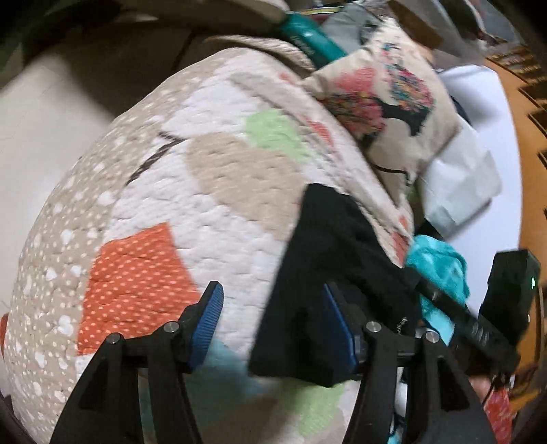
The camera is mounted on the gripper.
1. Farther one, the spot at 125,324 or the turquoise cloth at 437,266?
The turquoise cloth at 437,266.
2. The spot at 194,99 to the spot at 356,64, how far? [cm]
Approx. 33.9 cm.
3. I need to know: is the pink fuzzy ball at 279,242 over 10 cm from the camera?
Pink fuzzy ball not visible.
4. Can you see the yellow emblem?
No.
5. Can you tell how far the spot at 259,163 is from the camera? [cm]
Approx. 19.5 cm.
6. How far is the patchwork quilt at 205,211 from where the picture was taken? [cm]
Approx. 14.7 cm.
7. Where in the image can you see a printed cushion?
386,112
